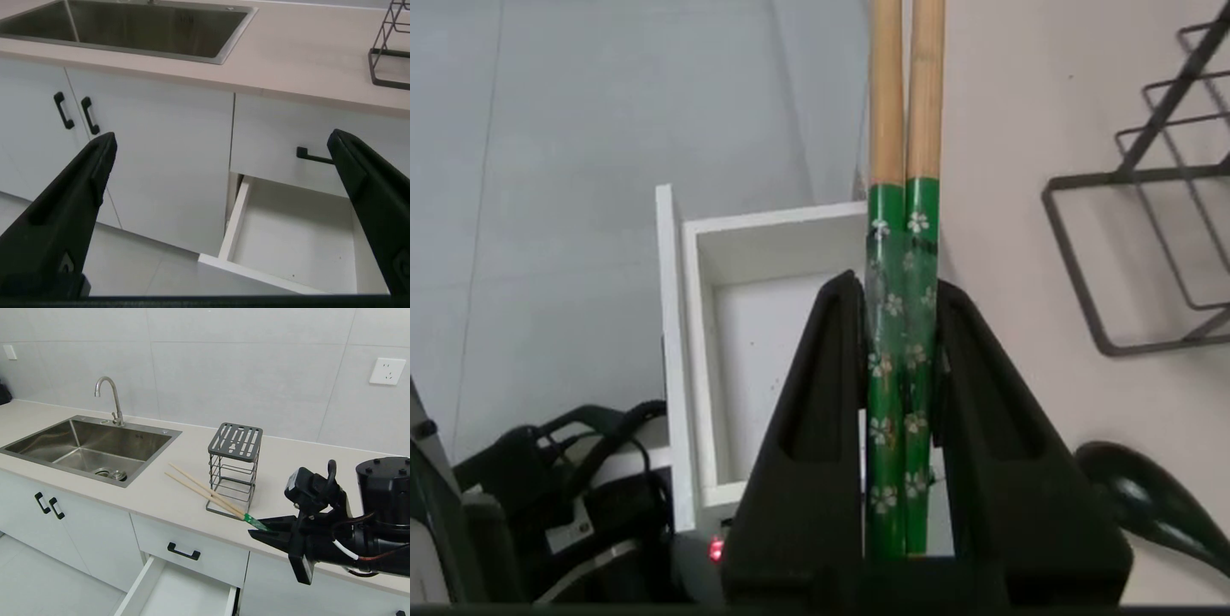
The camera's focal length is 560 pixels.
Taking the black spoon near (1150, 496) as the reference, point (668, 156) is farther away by 100.7 centimetres.
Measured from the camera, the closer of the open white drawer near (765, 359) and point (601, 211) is the open white drawer near (765, 359).
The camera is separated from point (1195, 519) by 23.8 centimetres.
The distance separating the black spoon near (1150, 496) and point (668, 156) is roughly 119.6 centimetres.
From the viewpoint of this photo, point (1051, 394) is 28.7 centimetres away.
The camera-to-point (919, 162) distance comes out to 10.8 centimetres.
